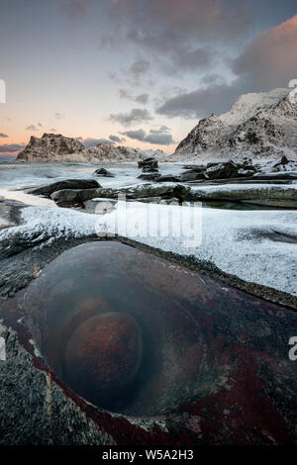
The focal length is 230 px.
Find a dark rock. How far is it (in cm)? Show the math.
Position in the image: (117, 192)
Endpoints: (50, 196), (189, 190)
Apparent span = sqrt((189 - 50)**2 + (196 - 190)**2) = 139 px
Real span ~ 300.0 cm
Distance from the camera = focal length * real span / apparent span = 230 * 300.0 / 139 = 496.4 cm
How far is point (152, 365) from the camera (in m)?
1.696
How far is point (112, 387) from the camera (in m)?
1.604
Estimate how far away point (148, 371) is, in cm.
167.2
